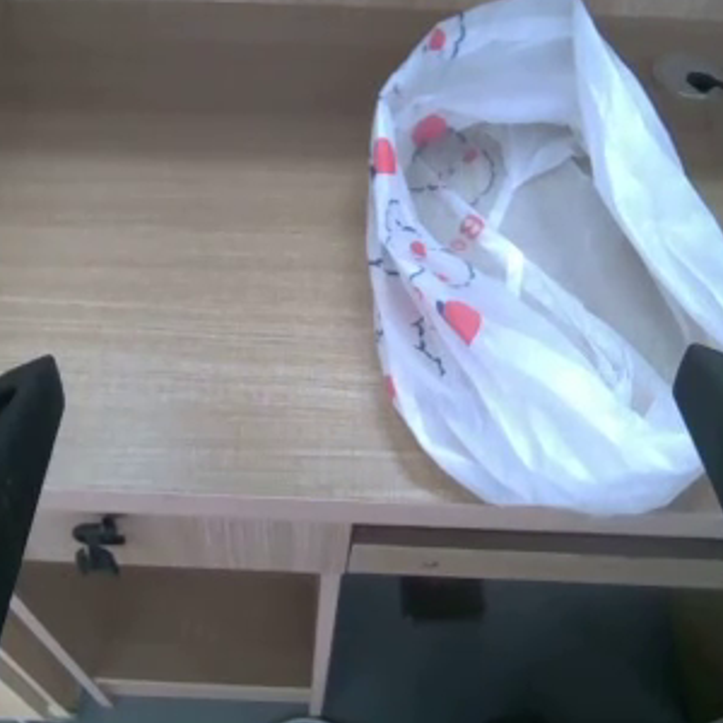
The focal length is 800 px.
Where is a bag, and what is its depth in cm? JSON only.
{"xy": [533, 326], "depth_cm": 38.2}
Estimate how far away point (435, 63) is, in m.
0.503
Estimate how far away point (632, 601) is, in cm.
106.8
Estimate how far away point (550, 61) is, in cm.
49.5
